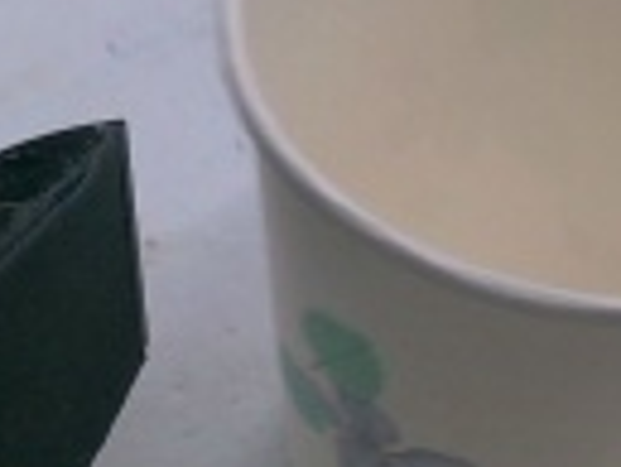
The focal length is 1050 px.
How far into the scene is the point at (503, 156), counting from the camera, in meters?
0.140
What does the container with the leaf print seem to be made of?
It looks like it is made of paper or thin card.
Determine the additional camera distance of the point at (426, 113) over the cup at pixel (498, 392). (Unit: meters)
0.044
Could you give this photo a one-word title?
Cup
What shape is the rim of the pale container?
The rim is curved, like part of a circle.
